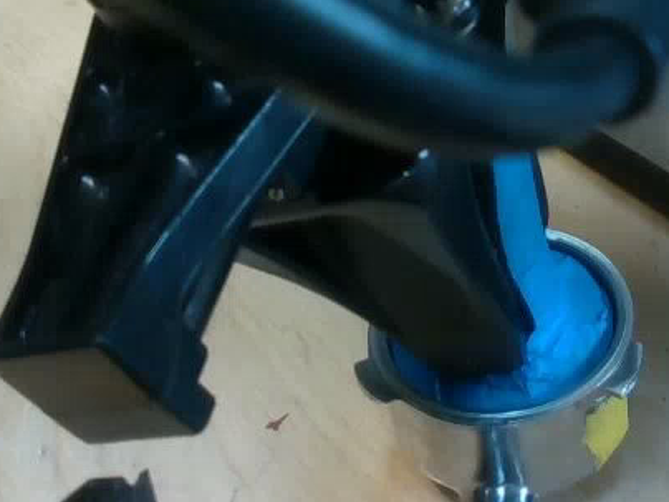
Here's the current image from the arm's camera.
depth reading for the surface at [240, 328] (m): 0.282
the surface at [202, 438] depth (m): 0.260
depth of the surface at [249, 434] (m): 0.259
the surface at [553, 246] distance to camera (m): 0.223
